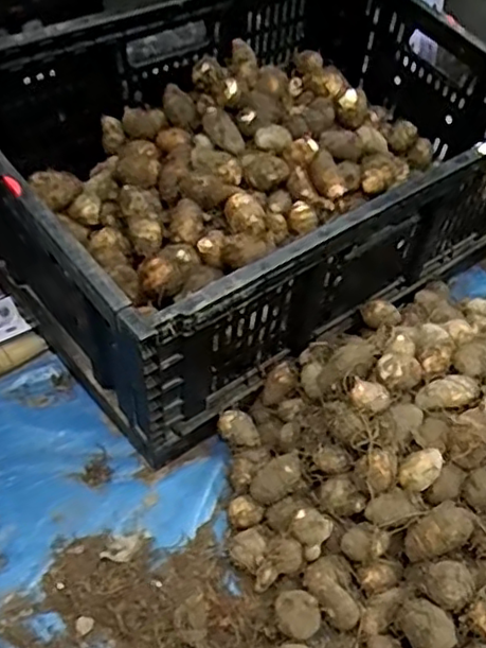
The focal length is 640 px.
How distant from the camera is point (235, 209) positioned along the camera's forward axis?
75.0 centimetres

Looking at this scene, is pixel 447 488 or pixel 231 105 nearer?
pixel 447 488

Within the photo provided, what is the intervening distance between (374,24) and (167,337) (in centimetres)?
62.0

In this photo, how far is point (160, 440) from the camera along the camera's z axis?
2.111 ft

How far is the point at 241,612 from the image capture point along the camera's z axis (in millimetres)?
555

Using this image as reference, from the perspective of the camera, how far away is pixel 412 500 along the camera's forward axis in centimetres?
54.4

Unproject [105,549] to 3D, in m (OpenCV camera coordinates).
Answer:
(-0.132, 0.216, 0.608)

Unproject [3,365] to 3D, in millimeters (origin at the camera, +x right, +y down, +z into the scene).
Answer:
(-274, 52, 782)

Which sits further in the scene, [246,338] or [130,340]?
[246,338]

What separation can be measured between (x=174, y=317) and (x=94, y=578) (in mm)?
259

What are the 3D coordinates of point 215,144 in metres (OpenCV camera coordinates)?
(-0.030, -0.215, 0.853)

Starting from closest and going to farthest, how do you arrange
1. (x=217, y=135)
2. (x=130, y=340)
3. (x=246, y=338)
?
(x=130, y=340) → (x=246, y=338) → (x=217, y=135)

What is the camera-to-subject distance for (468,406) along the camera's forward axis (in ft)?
1.878

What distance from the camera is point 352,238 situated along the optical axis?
0.617 m

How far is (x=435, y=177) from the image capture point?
66.0 centimetres

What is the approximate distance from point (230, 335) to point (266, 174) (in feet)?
0.860

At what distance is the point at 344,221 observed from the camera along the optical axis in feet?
1.970

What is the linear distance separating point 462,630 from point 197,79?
27.92 inches

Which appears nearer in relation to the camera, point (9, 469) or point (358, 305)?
point (9, 469)

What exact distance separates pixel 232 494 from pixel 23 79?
1.640ft

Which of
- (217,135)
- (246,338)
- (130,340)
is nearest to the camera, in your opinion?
(130,340)

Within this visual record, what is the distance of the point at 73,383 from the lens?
777 millimetres

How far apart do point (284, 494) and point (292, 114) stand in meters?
0.513
